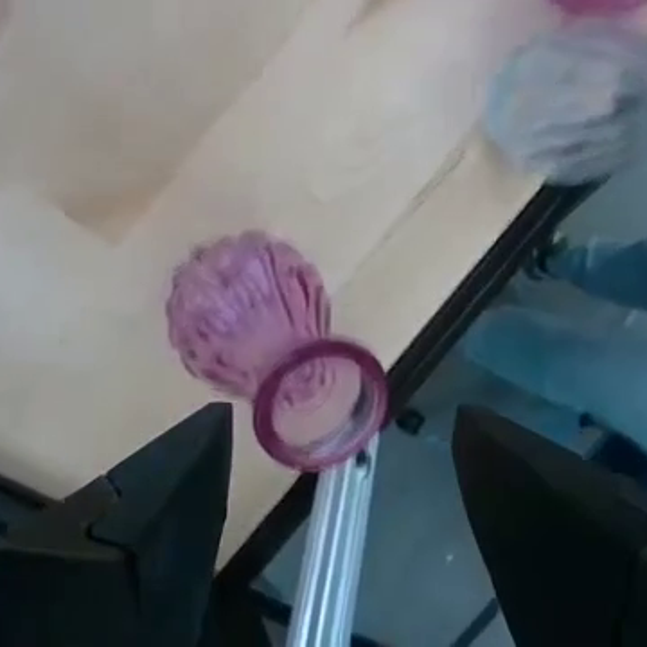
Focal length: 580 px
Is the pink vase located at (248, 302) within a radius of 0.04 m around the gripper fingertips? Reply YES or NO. NO
